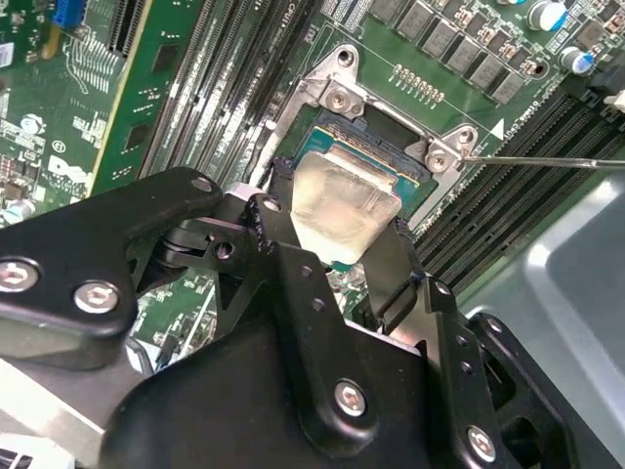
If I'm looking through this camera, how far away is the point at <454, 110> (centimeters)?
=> 14.5
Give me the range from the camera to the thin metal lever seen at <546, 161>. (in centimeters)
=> 11.8
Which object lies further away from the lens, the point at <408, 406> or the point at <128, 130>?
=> point at <128, 130>
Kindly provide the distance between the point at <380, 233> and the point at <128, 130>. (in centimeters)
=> 9.8
